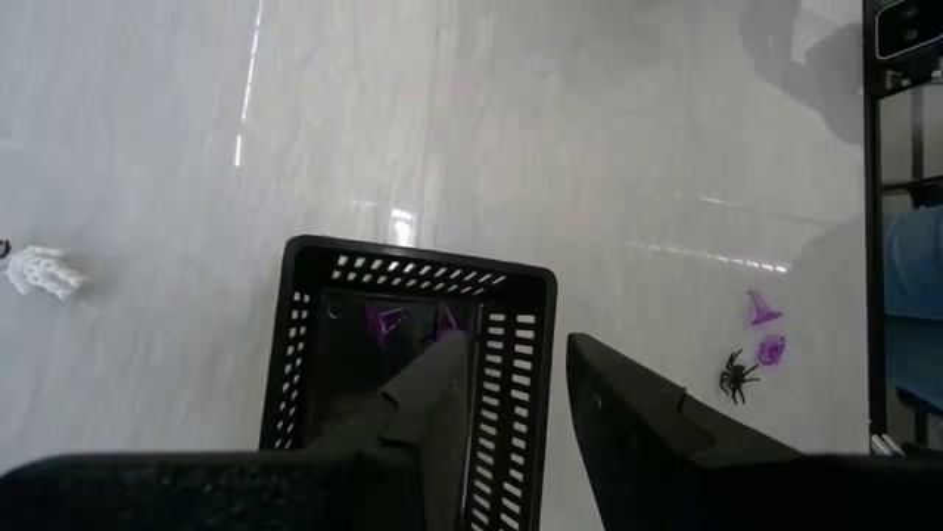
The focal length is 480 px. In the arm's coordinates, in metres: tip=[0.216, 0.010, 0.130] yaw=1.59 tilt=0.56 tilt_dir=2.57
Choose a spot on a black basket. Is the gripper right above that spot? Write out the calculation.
Black basket: at (345, 275)
Spot straight below the gripper: (409, 336)
Offset right in the picture ≈ -0.032 m
Offset up in the picture ≈ 0.028 m
Picture right, in the arm's axes = (cos(yaw), sin(yaw)) = (cos(1.59), sin(1.59)) = (-0.019, 1.000)
Picture up, in the arm's axes = (-sin(yaw), cos(yaw)) = (-1.000, -0.019)
Move = offset right * picture right + offset up * picture up = -0.032 * (-0.019, 1.000) + 0.028 * (-1.000, -0.019) = (-0.027, -0.033) m
New position = tip + move = (0.216, 0.010) + (-0.027, -0.033) = (0.189, -0.023) m
Distance to move = sqrt((-0.027)^2 + (-0.033)^2) = 0.043 m
Lined up (within 0.02 m)? 0.043 >= 0.02, so no
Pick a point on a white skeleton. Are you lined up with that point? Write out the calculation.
White skeleton: at (37, 270)
Spot straight below the gripper: (409, 336)
Offset right in the picture ≈ -0.147 m
Offset up in the picture ≈ 0.027 m
Picture right, in the arm's axes = (cos(yaw), sin(yaw)) = (cos(1.59), sin(1.59)) = (-0.019, 1.000)
Picture up, in the arm's axes = (-sin(yaw), cos(yaw)) = (-1.000, -0.019)
Move = offset right * picture right + offset up * picture up = -0.147 * (-0.019, 1.000) + 0.027 * (-1.000, -0.019) = (-0.024, -0.148) m
New position = tip + move = (0.216, 0.010) + (-0.024, -0.148) = (0.192, -0.138) m
Distance to move = sqrt((-0.024)^2 + (-0.148)^2) = 0.150 m
Lined up (within 0.02 m)? 0.150 >= 0.02, so no
